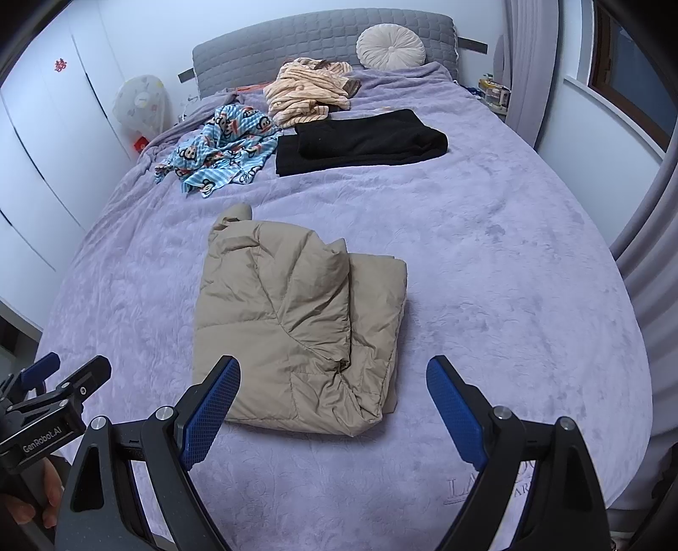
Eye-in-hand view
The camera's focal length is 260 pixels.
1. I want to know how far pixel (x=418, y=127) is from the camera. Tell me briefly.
Approximately 63.3 centimetres.
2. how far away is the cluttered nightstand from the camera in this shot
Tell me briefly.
116.8 centimetres, roughly.
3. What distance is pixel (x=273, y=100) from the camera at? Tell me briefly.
It's roughly 78.8 centimetres from the lens.
